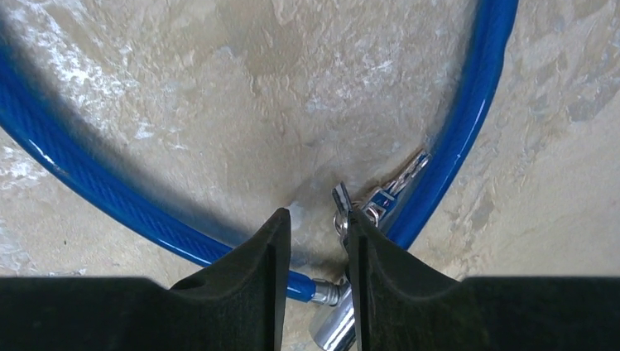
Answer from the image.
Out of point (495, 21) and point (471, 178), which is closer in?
point (495, 21)
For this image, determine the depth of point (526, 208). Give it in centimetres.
18.6
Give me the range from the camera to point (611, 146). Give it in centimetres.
17.5
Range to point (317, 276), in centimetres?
18.3
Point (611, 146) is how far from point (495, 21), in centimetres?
11.0
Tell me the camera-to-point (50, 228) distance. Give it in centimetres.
14.3
